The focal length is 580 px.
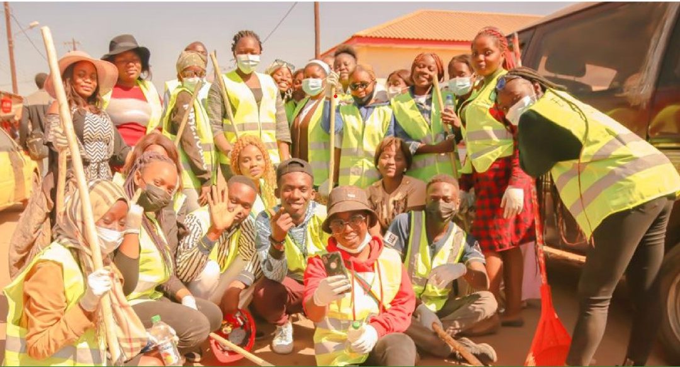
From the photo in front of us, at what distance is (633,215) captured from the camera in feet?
8.73

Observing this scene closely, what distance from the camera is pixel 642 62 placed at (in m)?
3.54

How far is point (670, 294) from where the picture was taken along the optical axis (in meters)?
3.21

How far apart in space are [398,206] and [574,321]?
1462mm

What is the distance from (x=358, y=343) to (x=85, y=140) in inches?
89.4

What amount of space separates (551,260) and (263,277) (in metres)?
3.25

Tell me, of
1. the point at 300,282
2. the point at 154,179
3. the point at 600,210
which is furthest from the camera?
the point at 300,282

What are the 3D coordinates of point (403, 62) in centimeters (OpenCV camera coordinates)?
(271, -515, 2473)

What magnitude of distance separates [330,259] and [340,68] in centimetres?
306

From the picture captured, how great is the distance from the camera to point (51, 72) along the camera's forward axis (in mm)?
2400

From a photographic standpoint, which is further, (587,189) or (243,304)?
(243,304)

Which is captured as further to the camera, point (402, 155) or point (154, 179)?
point (402, 155)

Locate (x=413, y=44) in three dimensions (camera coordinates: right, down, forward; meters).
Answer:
(3.09, -5.86, 24.55)

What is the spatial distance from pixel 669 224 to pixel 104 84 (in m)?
3.59

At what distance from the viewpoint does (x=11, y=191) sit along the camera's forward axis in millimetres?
8320

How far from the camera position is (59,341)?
7.21 feet

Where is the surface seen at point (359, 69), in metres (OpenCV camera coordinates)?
(0.16, -0.92, 4.72)

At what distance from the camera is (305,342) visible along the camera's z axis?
3.83 meters

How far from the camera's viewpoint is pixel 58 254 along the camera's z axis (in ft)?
7.60

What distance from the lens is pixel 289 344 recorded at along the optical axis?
363 cm

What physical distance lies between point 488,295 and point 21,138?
612 cm

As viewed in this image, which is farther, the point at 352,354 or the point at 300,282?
the point at 300,282

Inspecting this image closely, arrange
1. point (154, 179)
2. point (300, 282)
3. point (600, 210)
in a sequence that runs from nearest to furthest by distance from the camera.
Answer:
point (600, 210), point (154, 179), point (300, 282)
